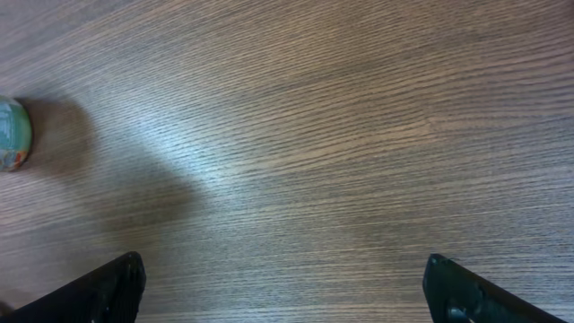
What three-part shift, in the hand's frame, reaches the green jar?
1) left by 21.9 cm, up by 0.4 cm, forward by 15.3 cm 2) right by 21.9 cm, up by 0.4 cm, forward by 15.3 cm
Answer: 1)
